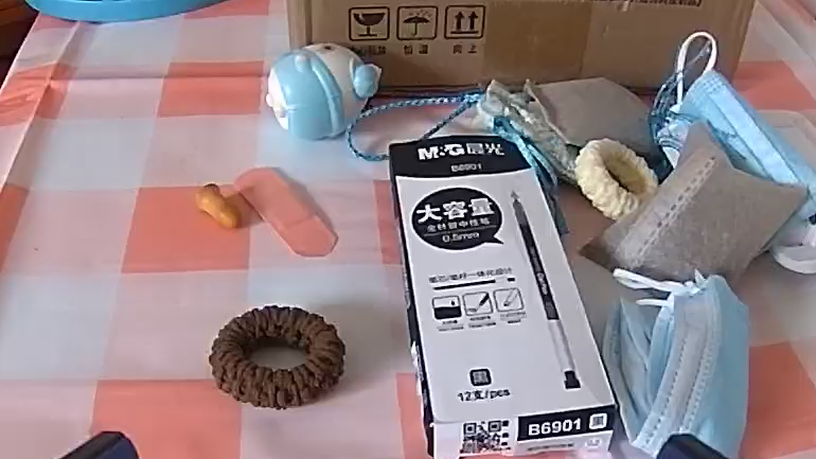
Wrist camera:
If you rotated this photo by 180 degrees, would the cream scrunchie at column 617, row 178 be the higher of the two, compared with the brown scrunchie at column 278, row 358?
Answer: No
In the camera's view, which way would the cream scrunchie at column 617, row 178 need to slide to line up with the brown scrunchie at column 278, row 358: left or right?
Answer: Left
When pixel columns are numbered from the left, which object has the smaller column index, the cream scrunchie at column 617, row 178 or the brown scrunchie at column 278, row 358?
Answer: The brown scrunchie
